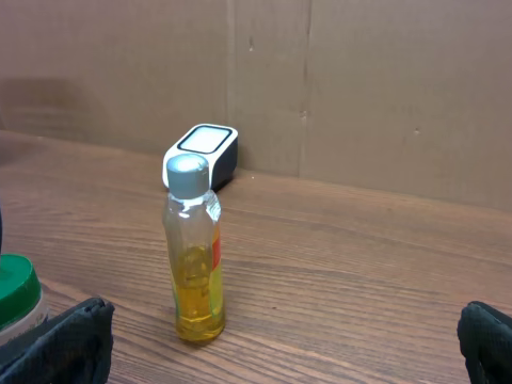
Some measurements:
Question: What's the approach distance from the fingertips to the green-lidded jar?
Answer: approx. 10.7 cm

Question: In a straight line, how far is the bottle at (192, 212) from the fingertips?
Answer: approx. 18.6 cm

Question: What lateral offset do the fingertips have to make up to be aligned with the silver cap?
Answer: left: 8.0 cm

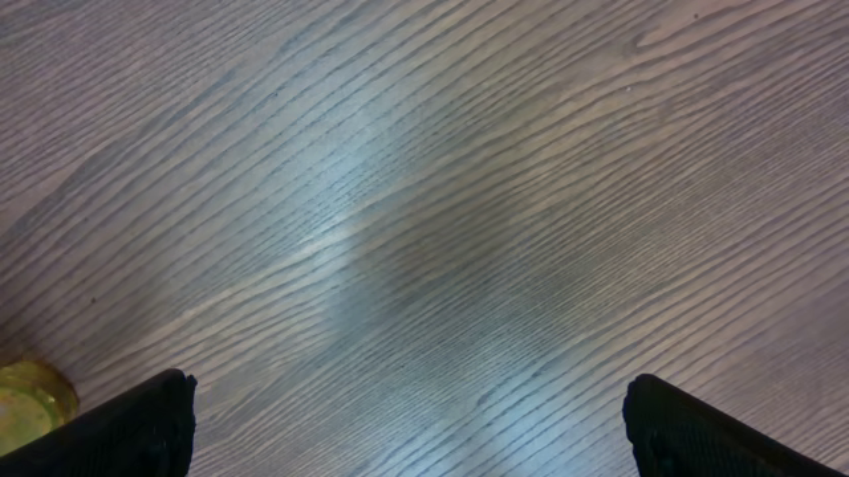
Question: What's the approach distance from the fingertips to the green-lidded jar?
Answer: approx. 12.2 cm

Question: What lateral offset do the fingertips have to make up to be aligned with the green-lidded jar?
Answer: left: 23.4 cm

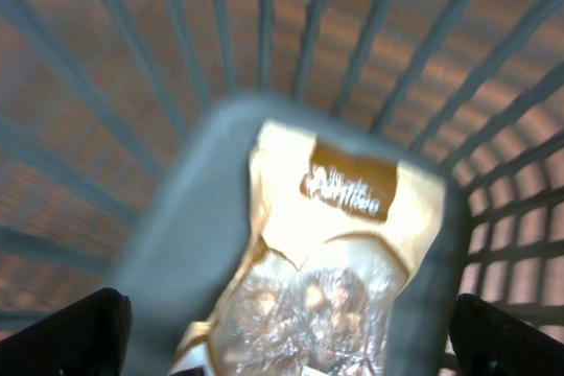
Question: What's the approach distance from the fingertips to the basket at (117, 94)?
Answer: approx. 11.8 cm

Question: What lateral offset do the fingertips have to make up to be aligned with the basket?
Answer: left: 9.2 cm

